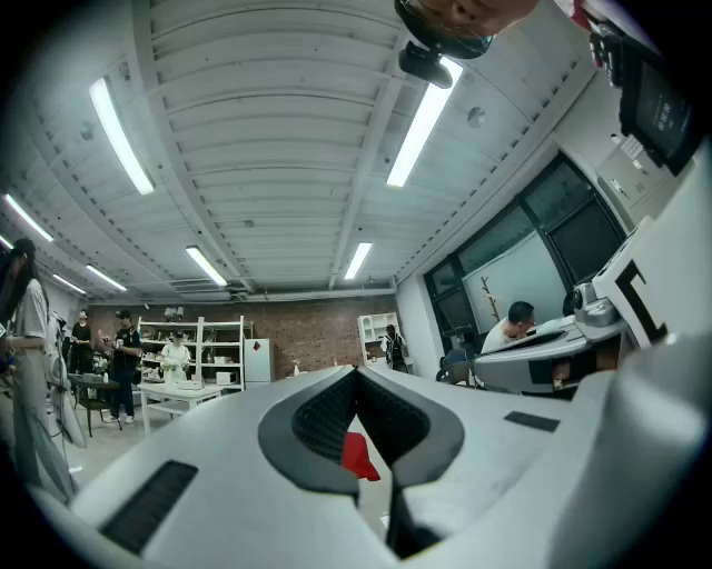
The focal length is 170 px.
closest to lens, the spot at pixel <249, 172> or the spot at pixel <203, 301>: the spot at pixel <249, 172>
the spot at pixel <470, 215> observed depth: 2.40 m
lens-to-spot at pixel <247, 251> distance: 2.77 m
